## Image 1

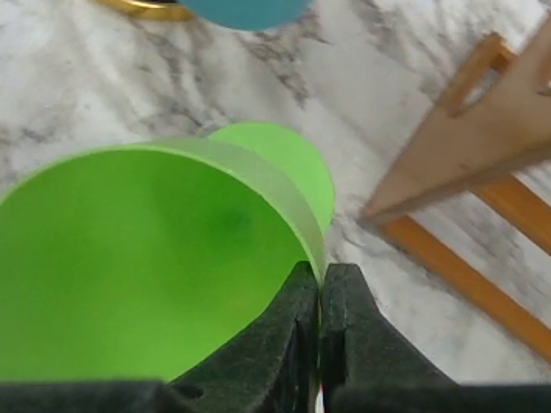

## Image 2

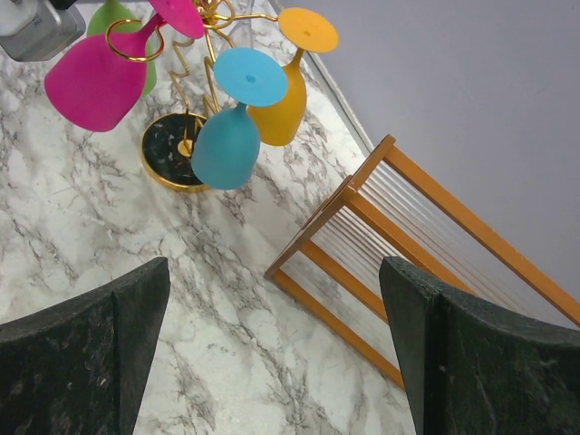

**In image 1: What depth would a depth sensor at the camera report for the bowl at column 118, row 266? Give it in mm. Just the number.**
181

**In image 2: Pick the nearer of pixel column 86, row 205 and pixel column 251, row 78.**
pixel column 251, row 78

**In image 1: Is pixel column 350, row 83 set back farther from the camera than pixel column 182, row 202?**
Yes.

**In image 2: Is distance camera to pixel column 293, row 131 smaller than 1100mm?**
Yes.

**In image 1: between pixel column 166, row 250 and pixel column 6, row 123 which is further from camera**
pixel column 6, row 123

